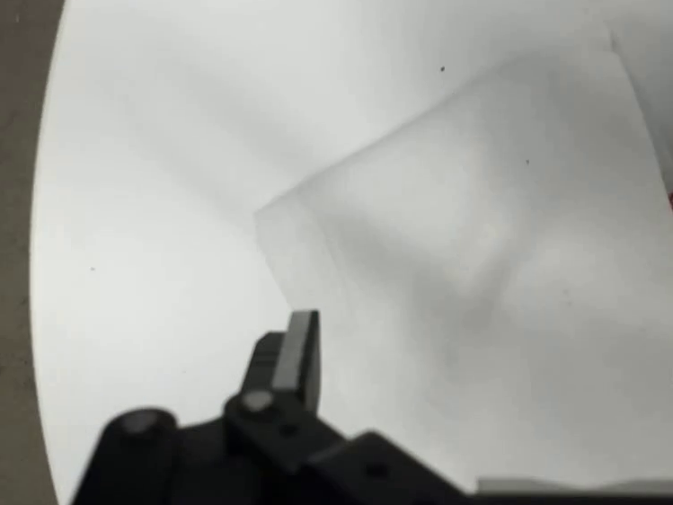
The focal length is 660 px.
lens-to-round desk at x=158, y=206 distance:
27.2 cm
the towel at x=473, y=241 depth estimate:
24.7 cm
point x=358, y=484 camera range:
8.7 cm
